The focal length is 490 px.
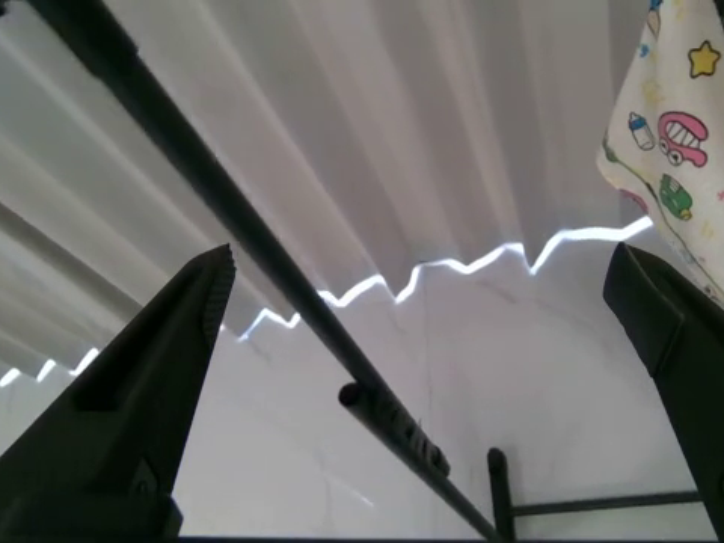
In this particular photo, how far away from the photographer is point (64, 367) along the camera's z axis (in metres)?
1.652

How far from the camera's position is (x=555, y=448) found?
99.0 cm

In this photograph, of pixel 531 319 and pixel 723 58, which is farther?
pixel 531 319

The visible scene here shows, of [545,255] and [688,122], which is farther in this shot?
[545,255]

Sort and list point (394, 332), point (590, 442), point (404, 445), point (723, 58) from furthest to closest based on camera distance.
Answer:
point (394, 332) > point (590, 442) > point (404, 445) > point (723, 58)

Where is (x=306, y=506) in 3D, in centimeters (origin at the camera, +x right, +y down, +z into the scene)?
(-11.9, 52.2, 109.1)

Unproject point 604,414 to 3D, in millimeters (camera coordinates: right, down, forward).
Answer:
(503, 296, 989)

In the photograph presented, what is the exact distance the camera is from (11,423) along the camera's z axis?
1595 millimetres

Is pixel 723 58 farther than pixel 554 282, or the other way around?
pixel 554 282

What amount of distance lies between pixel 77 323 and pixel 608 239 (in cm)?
145.9

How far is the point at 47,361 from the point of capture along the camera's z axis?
1645 millimetres

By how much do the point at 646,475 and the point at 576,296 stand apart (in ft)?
1.341

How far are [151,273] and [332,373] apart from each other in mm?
522

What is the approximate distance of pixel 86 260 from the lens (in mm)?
1202

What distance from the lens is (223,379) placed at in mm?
1374

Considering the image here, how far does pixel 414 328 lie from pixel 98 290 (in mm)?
838

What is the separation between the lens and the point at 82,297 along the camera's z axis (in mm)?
1314

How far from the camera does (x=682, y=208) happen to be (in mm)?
419

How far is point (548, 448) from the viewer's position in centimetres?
99.6

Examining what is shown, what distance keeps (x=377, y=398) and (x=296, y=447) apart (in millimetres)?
829

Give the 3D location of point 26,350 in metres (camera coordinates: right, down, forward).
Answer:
(-1.050, 0.250, 1.579)

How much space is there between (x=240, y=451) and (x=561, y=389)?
782 millimetres

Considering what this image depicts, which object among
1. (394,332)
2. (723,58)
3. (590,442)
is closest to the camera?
(723,58)
